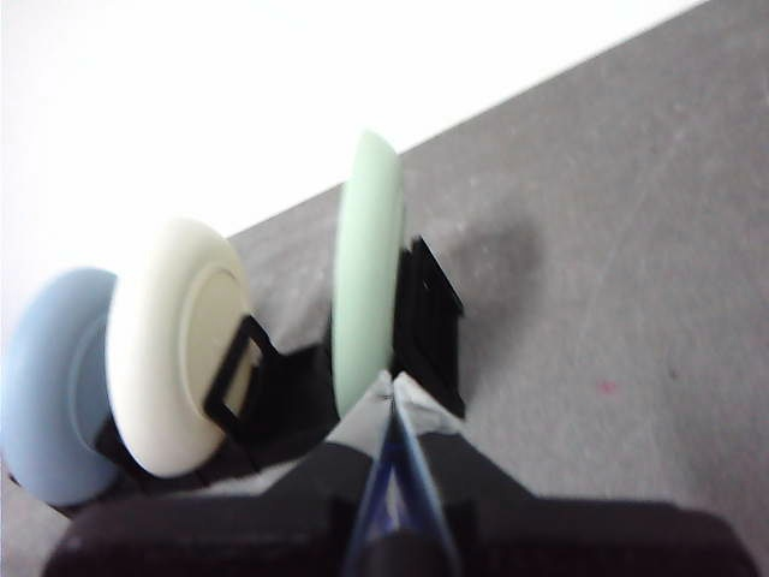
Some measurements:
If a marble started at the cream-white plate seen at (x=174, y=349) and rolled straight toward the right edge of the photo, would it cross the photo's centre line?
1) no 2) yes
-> 2) yes
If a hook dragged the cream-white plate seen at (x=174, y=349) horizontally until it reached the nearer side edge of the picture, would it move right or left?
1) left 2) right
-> 1) left
